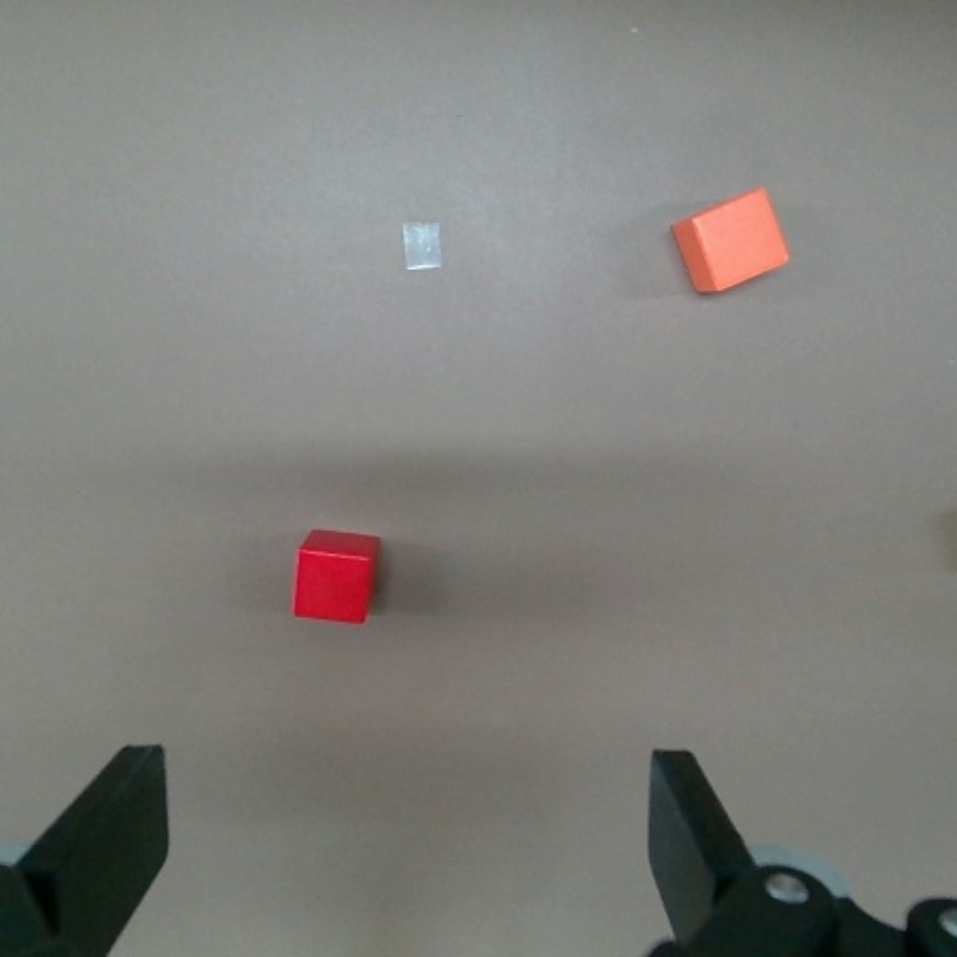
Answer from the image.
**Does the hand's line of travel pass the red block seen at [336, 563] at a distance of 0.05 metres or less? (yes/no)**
no

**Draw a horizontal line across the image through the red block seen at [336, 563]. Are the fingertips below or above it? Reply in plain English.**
In the image, the fingertips are below the red block seen at [336, 563].

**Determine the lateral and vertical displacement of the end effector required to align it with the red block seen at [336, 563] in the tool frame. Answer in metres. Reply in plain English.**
You'd move 0.074 metres to the left and 0.042 metres down.

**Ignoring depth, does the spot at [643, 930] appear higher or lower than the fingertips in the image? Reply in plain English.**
The spot at [643, 930] is lower in the image.

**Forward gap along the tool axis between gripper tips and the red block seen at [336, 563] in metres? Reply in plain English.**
Looks like 0.380 metres.

